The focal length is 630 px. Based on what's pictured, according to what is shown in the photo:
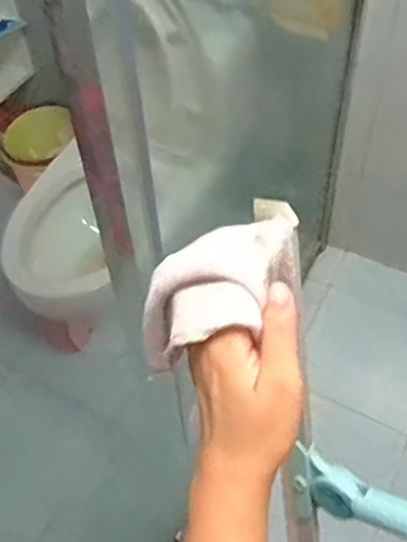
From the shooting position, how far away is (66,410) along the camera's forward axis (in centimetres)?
157.5

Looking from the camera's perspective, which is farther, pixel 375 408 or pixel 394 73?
pixel 375 408

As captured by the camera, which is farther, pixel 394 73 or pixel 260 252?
pixel 394 73

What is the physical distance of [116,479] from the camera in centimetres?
157.3

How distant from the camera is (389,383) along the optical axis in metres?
1.711

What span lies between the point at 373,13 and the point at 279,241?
40.52 inches

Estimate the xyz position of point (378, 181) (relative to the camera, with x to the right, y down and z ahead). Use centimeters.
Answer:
(42.9, -22.3, 155.5)

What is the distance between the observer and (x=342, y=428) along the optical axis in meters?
1.718

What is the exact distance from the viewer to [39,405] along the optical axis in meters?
1.586

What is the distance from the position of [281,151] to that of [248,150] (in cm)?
8.1

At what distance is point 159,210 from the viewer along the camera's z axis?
1535 millimetres

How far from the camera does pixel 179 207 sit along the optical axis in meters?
1.537

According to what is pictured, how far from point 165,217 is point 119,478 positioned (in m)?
0.638

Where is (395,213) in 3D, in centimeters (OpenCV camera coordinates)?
(48.1, -14.7, 159.6)

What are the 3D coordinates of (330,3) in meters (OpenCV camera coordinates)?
(0.250, -0.525, 1.202)

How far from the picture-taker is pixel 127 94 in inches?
54.86

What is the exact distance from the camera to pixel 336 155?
1529 mm

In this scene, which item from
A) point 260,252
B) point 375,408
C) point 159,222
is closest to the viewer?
point 260,252

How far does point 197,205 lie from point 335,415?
673mm

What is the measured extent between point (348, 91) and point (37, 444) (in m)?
1.127

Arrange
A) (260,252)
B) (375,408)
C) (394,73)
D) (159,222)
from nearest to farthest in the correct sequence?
(260,252), (394,73), (159,222), (375,408)

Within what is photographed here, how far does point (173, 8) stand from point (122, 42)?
20.4cm

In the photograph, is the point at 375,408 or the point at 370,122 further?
the point at 375,408
